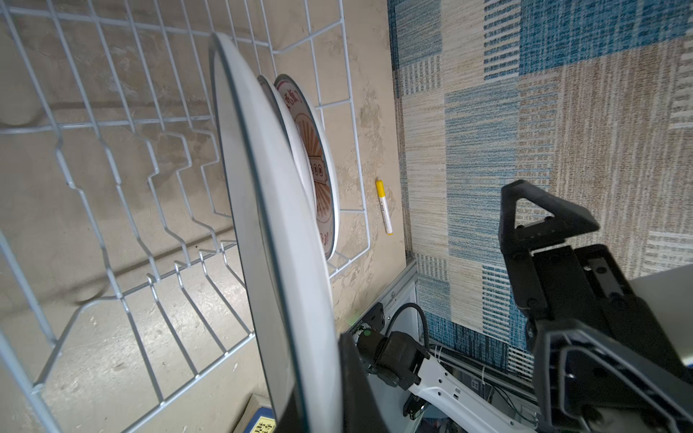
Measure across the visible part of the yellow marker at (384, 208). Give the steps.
Physical size ≈ 13.9 cm
Opposite edges: (378, 179), (390, 235)
Size in pixels = √((390 - 378)² + (235 - 179)²) = 57 px
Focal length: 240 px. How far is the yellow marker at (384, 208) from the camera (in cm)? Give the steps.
Depth = focal length × physical size / size in pixels = 240 × 13.9 / 57 = 58.5 cm
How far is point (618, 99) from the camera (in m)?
0.401
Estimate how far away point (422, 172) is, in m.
0.671
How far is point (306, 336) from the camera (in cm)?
6.1
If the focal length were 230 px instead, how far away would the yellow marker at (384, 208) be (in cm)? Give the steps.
Depth = focal length × physical size / size in pixels = 230 × 13.9 / 57 = 56.1 cm
